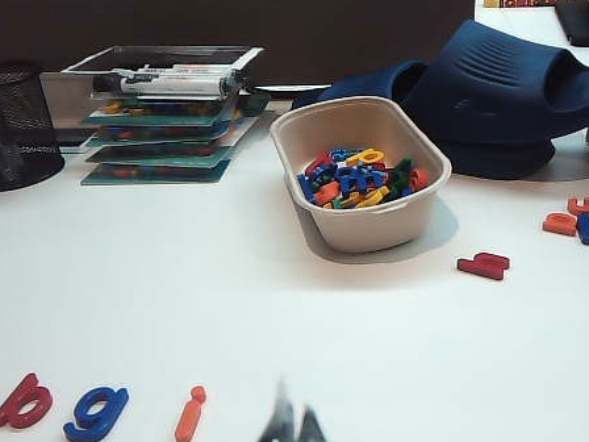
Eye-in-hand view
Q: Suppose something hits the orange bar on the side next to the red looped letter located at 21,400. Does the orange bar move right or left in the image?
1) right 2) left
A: 1
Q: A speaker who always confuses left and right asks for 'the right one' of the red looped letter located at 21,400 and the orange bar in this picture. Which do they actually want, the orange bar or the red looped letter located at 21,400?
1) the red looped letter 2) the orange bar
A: 1
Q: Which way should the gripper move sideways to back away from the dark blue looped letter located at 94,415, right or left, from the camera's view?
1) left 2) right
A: 2
